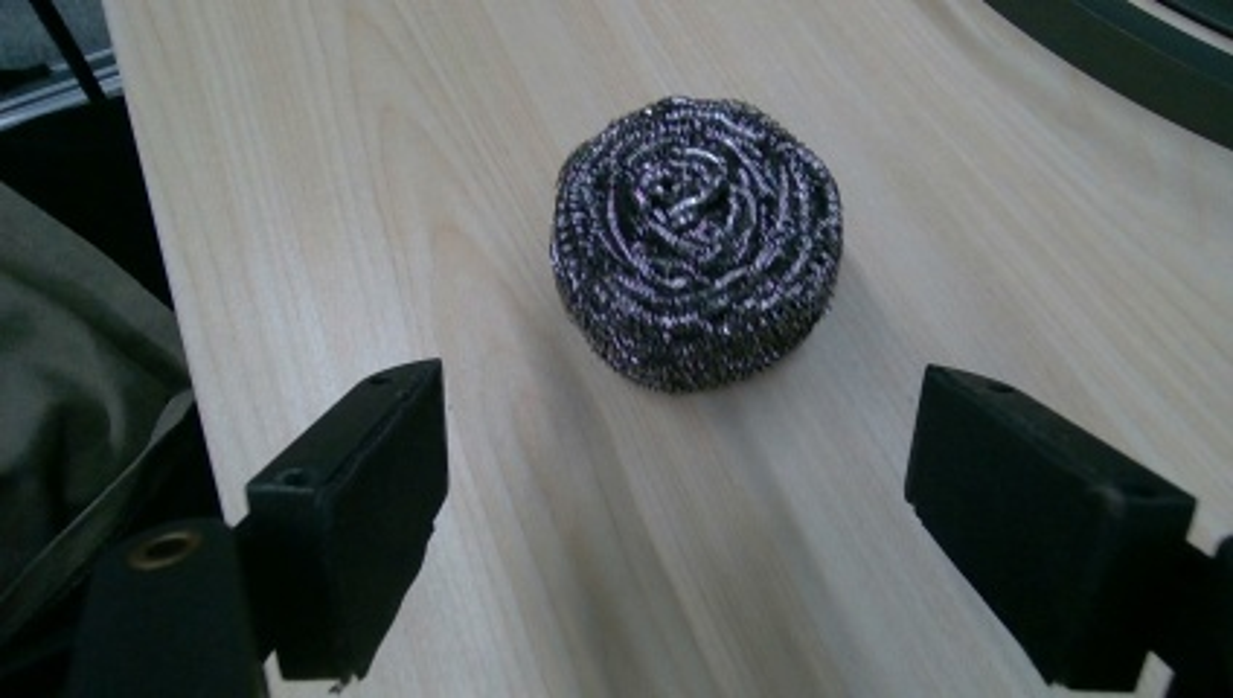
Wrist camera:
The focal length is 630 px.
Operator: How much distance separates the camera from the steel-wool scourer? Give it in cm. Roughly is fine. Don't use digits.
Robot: Eleven centimetres
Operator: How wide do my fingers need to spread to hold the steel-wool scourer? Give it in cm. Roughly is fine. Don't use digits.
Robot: Six centimetres
